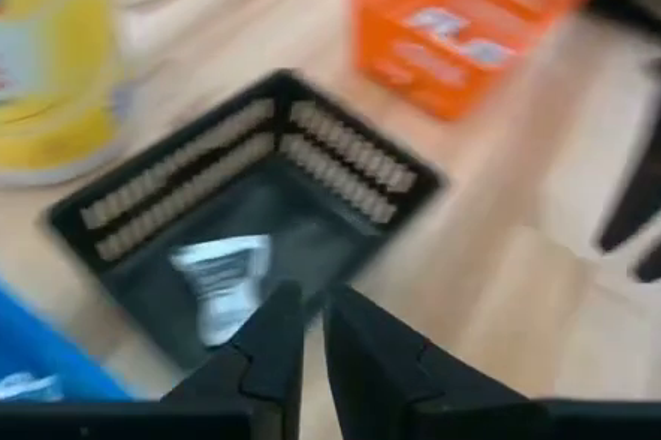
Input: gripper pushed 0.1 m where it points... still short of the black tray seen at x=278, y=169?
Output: Yep.
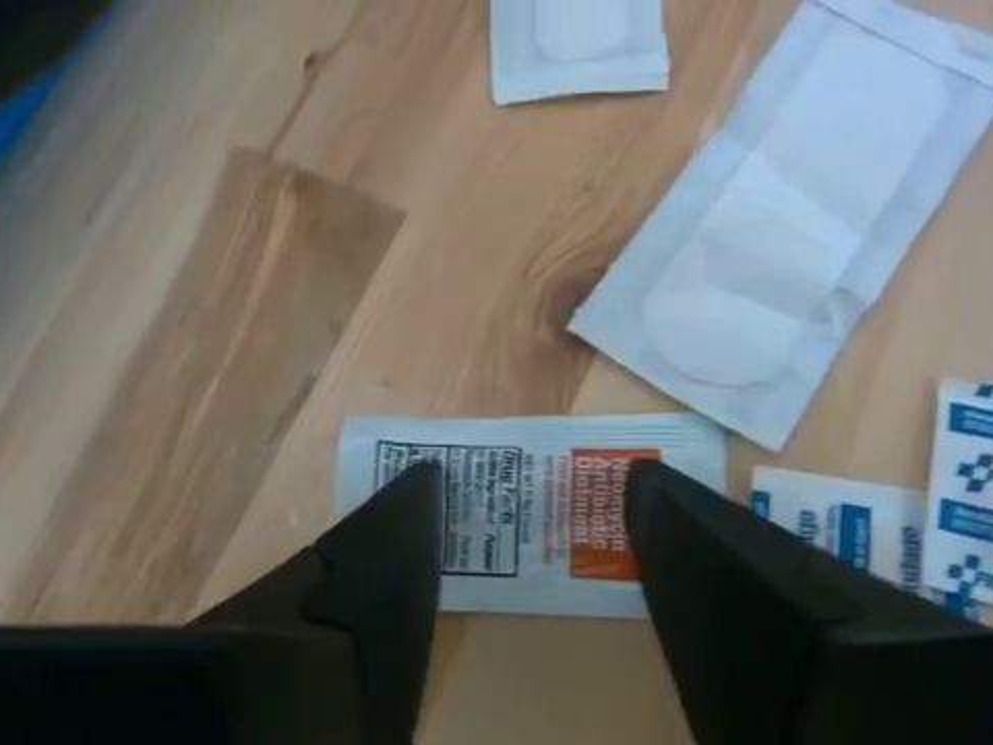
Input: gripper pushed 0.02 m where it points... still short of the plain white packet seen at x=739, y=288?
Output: Nope.
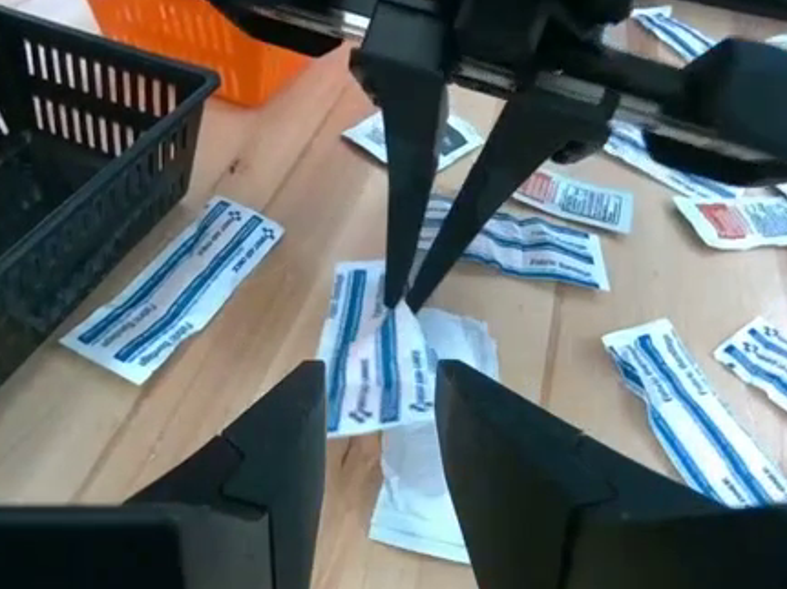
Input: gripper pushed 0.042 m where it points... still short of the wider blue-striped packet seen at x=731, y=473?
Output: Yep.
